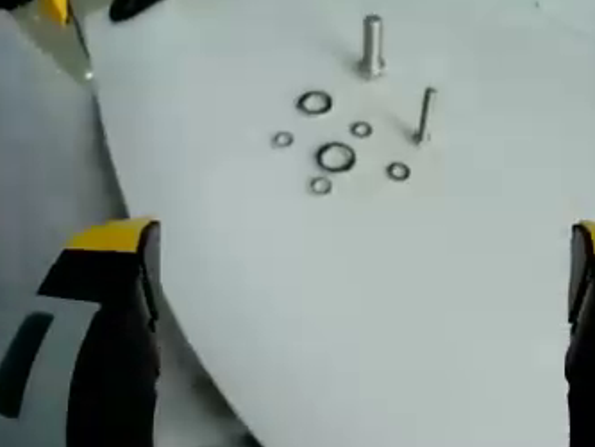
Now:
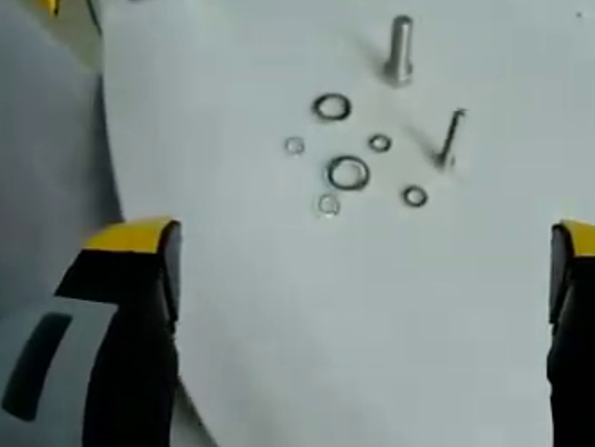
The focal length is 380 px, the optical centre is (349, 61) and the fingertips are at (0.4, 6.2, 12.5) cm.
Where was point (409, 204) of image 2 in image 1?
[394, 178]
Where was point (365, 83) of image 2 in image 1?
[343, 79]
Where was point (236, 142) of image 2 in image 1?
[229, 139]
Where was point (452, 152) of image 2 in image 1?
[428, 129]
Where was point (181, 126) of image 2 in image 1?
[176, 128]
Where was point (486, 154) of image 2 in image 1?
[461, 130]
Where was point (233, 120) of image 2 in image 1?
[224, 121]
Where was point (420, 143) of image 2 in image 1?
[398, 126]
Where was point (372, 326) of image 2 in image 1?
[373, 288]
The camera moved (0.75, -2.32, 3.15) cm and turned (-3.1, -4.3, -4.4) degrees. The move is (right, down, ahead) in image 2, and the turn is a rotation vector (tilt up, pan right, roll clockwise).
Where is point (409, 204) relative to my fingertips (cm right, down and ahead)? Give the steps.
Match in image 1: (394, 178)
Lens distortion: too large to triangulate
Depth ≈ 26.3 cm
Right of the camera ≈ 4.4 cm
Down from the camera ≈ 10.5 cm
From the fingertips = (right, down, depth) - fingertips = (4.4, 10.5, 26.3) - (0.4, 6.2, 12.5) = (4.0, 4.3, 13.8) cm
Is that point where the fingertips would close? no
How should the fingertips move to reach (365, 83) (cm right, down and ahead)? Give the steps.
Match in image 1: (343, 79)
Lens distortion: small
Corrected for the turn = (343, 79) rotated by (3.1, 4.3, 4.4) degrees = (371, 59)
Disparity in y = 59 - 83 = -24 px
Pixels from centre = 59 - 61 = -2 px
Depth = (focal length · move down - pixels from centre · move ahead) / disparity = (380 · (-2.32) - (-2) · 3.15) / (-24) = (-881.6 - (-6.3)) / (-24) = -875.3 / (-24) = 36.5 cm
Right of the camera = (x - centre x) · depth / focal length = (365 - 349) · 36.5 / 380 = 1.5 cm
Down from the camera = (y - centre y) · depth / focal length = (83 - 61) · 36.5 / 380 = 2.1 cm
From the fingertips = (right, down, depth) - fingertips = (1.5, 2.1, 36.5) - (0.4, 6.2, 12.5) = (1.1, -4.1, 24.0) cm
Is that point where the fingertips would close? no
